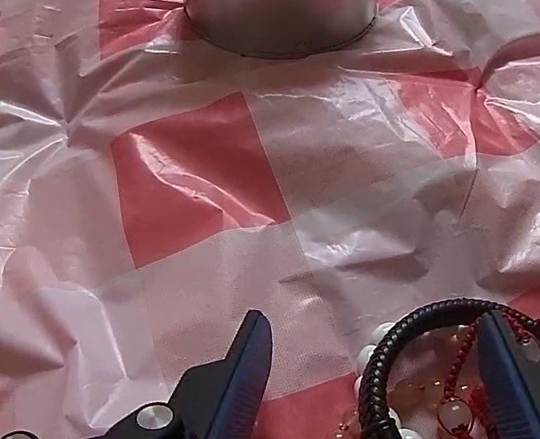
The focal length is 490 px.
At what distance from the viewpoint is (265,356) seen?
0.12 meters

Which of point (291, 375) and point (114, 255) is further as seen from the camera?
point (114, 255)

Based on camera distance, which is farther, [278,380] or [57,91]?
[57,91]

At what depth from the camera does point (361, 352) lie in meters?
0.14

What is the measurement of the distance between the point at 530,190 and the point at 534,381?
0.10 metres

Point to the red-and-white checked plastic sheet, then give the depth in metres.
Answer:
[183, 174], 0.173 metres

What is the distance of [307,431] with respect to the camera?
12.8cm

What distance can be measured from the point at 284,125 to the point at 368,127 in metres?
0.03

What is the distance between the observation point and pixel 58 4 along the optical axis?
0.22 meters

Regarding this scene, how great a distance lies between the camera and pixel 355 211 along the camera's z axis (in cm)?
16.3

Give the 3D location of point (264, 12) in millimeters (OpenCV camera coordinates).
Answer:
(-5, -84, 191)

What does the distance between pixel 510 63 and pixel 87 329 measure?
0.692 feet

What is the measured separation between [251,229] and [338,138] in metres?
0.04

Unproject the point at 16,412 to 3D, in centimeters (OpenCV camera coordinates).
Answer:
(-7.9, 5.7, 12.7)

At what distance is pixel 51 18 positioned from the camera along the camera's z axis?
0.21 m

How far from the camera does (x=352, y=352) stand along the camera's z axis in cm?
14.2

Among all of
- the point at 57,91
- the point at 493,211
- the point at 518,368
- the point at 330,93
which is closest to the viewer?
the point at 518,368

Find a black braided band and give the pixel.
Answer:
(387,398)

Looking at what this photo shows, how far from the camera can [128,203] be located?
0.556ft
